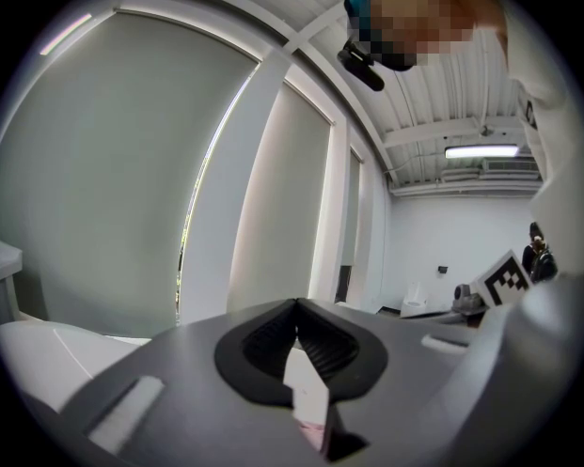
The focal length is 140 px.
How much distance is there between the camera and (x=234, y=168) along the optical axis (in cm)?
58.4

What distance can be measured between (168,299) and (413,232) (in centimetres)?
346.6

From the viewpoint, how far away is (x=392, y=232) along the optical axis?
2.58 metres

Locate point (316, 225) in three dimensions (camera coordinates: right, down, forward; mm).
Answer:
(213, -65, 1217)

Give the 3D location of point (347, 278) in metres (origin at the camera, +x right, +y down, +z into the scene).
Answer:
(0.734, 0.601, 1.762)

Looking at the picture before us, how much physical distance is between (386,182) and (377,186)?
0.74m

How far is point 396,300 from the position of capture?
2.28 meters

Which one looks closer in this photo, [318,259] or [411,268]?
[318,259]

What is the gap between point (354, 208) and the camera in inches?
68.17

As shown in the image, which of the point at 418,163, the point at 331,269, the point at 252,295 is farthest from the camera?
the point at 418,163

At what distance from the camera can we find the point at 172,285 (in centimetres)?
52.4

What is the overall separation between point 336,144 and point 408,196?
7.534ft

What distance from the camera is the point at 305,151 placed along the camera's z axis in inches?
42.79

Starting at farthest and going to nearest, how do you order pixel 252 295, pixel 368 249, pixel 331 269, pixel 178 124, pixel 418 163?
1. pixel 418 163
2. pixel 368 249
3. pixel 331 269
4. pixel 252 295
5. pixel 178 124

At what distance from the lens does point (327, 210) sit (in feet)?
3.98

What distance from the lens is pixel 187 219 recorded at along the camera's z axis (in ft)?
1.87

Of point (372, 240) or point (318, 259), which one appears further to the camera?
point (372, 240)

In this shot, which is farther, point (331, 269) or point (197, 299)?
point (331, 269)

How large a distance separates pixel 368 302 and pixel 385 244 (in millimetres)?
1005

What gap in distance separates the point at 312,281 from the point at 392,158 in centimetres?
241.3

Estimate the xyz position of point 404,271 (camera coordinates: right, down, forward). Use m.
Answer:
(2.189, 0.738, 2.282)

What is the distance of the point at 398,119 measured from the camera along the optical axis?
1.25 metres

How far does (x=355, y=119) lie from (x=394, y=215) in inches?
82.70
